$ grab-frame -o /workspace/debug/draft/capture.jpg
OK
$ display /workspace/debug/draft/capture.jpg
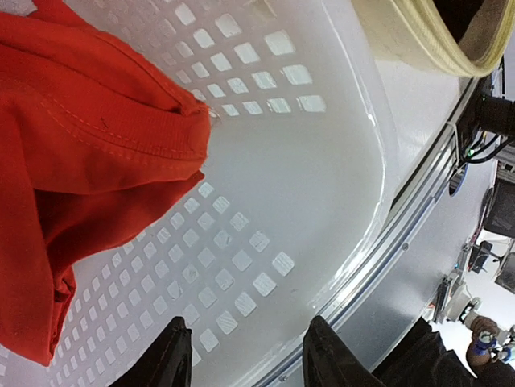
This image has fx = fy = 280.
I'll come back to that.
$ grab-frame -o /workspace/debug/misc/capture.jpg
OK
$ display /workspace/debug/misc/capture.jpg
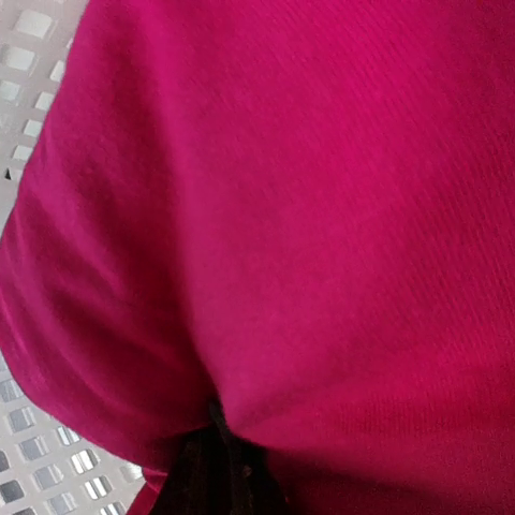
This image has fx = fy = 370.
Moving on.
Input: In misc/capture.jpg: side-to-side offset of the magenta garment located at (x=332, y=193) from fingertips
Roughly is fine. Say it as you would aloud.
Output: right: thirteen millimetres
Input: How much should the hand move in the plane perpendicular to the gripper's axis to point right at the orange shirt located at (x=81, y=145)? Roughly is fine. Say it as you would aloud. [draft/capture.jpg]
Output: left: fifty-four millimetres; up: sixty-seven millimetres
